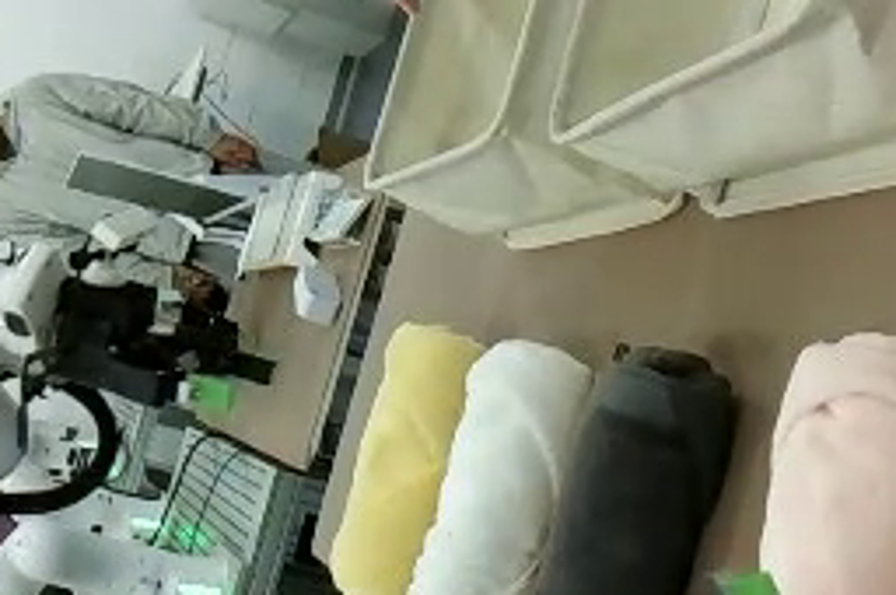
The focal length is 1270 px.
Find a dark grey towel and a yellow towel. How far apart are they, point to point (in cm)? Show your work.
Dark grey towel: at (652, 453), depth ≈ 62.9 cm
Yellow towel: at (425, 358), depth ≈ 98.2 cm
Offset in the image plane ≈ 10.4 cm
Depth offset = 98.2 − 62.9 = 35.3 cm
Distance = √(offset in the image plane² + depth offset²) = √(10.4² + 35.3²) = 36.8 cm
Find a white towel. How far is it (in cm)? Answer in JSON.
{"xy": [474, 575], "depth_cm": 77.1}
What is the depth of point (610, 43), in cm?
73.9
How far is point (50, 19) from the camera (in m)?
4.591
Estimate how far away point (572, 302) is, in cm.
90.2
